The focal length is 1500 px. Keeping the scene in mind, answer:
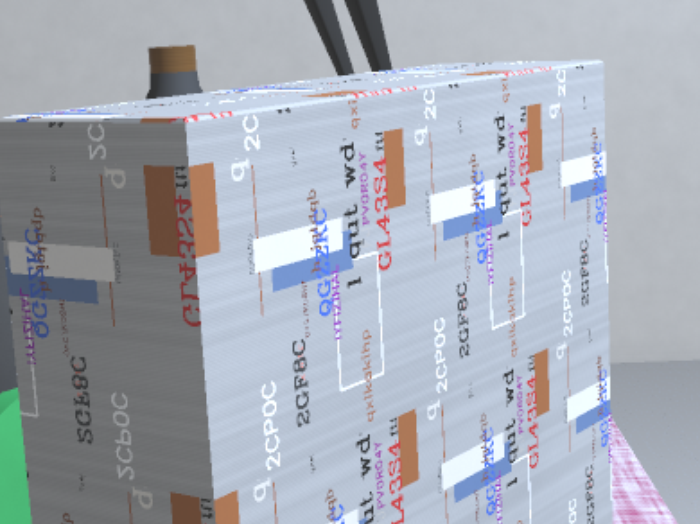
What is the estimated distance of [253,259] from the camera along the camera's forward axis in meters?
0.30

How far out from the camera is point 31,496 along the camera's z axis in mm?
329

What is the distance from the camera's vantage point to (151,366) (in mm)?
301

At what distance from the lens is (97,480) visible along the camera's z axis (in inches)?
12.43

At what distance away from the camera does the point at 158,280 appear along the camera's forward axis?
296 mm

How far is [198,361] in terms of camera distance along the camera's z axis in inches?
11.54

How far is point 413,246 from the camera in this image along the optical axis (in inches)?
13.83

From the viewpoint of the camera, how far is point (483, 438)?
0.38 metres

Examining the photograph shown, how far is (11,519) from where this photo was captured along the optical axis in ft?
2.32
